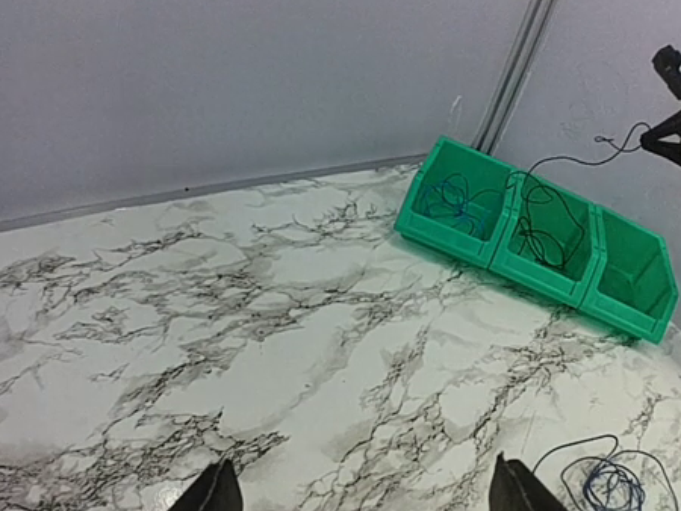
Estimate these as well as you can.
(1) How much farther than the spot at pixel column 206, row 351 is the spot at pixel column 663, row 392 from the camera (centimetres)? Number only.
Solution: 7.6
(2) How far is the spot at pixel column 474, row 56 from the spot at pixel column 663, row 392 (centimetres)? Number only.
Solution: 56.2
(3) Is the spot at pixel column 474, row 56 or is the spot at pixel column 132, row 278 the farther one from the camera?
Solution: spot at pixel column 474, row 56
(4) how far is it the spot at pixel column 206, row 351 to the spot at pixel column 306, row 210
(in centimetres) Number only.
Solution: 24.4
